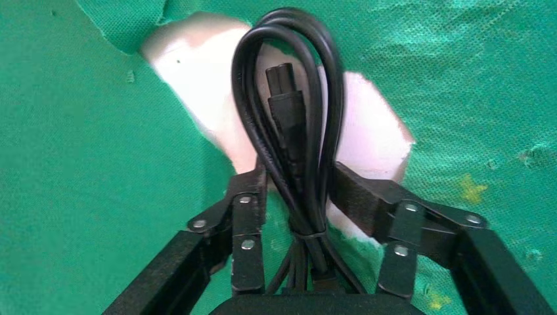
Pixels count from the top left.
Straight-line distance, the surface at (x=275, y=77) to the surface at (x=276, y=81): 0.1 inches.
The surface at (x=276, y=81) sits 5.9 inches from the camera.
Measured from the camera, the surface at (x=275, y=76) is 5.9 inches away.
